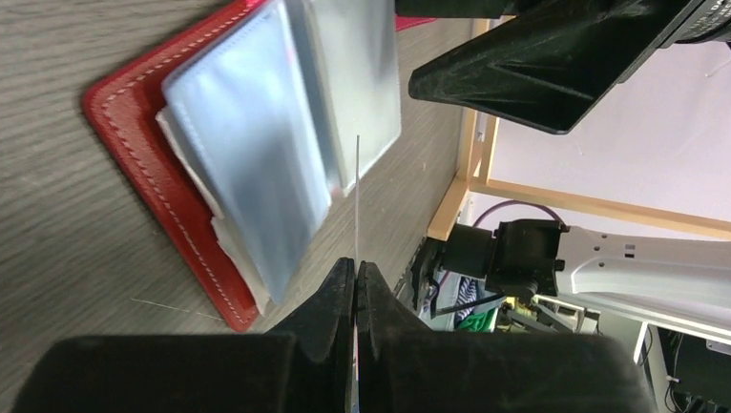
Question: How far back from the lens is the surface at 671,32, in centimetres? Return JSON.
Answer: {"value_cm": 15.6}

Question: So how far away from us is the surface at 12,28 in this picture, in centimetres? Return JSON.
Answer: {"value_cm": 7.6}

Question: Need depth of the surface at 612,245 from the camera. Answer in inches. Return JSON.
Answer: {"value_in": 16.9}

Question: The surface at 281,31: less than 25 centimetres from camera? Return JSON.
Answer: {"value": true}

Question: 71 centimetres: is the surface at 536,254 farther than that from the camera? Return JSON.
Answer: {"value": false}

